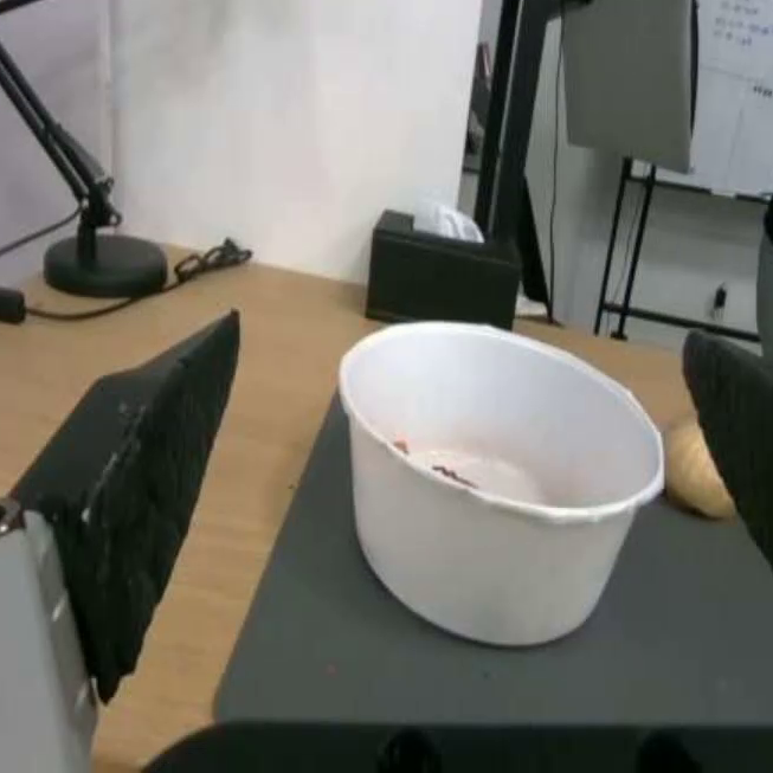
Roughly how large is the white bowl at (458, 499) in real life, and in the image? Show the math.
Physical size ≈ 21.1 cm
Edges: (401, 601), (546, 345)
Size in the image = √((546 - 401)² + (601 - 345)²) = 294 px
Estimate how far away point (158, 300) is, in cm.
69.5
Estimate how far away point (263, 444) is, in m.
0.494
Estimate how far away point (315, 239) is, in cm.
85.8
